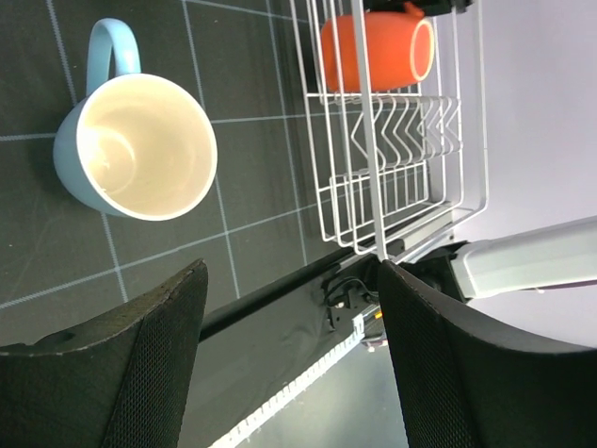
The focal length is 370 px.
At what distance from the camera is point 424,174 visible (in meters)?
0.647

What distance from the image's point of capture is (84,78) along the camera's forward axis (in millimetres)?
276

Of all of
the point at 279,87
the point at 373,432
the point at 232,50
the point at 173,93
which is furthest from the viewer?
the point at 373,432

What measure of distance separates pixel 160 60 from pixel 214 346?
26.8 centimetres

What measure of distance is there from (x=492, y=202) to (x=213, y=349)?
1.867 ft

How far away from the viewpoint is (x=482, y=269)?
406mm

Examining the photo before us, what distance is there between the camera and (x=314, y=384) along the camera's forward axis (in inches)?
18.51

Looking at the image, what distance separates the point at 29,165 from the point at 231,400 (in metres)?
0.281

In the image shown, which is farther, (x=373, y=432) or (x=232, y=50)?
(x=373, y=432)

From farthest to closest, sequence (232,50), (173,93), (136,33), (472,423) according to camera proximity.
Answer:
(232,50) > (136,33) > (173,93) > (472,423)

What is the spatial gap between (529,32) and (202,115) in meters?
0.585

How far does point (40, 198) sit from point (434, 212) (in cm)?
60.9

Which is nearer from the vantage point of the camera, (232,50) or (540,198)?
(232,50)

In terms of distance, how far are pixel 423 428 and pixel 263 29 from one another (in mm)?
402

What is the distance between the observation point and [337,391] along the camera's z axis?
50.6 cm

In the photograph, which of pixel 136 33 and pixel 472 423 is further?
pixel 136 33

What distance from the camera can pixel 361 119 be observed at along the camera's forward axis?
52.5cm

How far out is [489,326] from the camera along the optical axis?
0.084 m

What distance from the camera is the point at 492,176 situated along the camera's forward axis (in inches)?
26.24

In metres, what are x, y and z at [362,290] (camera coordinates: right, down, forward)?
(0.090, 0.094, 0.520)

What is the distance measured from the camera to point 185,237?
1.117 ft

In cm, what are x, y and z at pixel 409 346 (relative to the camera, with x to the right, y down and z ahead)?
(3.3, 3.7, 11.1)

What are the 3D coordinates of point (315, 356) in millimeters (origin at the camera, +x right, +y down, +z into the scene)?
(22, 170, 471)
